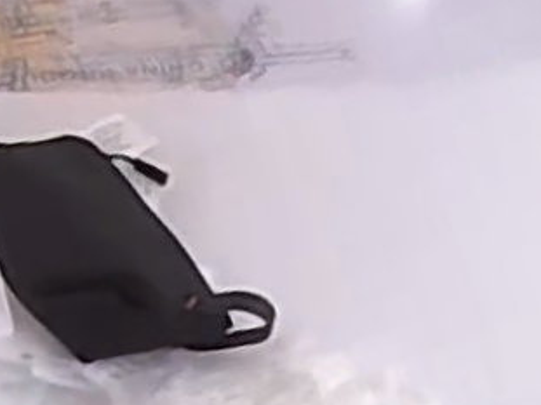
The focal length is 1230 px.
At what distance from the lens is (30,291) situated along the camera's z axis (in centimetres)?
64.0

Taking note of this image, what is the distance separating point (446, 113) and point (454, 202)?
0.217 ft

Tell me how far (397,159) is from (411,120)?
0.104ft

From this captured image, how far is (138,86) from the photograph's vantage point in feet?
2.786

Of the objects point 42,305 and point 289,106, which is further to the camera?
point 289,106

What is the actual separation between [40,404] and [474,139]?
1.004 feet

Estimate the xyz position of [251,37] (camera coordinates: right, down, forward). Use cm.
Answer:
(-1.3, -11.8, 89.2)

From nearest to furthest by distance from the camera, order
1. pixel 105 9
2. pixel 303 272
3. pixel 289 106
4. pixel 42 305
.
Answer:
pixel 42 305, pixel 303 272, pixel 289 106, pixel 105 9

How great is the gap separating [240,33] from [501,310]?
305mm

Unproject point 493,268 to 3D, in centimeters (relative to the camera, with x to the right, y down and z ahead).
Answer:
(13.2, 3.9, 71.8)

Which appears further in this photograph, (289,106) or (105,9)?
(105,9)

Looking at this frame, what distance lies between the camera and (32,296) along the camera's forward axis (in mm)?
639

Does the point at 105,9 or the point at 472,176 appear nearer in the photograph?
the point at 472,176

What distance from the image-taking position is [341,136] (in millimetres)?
777

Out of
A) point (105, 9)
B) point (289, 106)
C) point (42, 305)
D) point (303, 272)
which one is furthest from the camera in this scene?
point (105, 9)

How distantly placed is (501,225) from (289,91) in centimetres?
19.0

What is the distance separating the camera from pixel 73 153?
2.536 ft

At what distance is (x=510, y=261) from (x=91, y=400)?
25.8cm

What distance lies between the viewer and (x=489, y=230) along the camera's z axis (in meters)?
0.725

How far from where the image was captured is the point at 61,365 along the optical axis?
0.649 m

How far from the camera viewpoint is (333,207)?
2.444 feet

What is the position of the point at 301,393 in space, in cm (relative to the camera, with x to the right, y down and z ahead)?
(1.4, 8.8, 55.8)

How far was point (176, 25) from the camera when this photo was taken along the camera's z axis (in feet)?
2.991
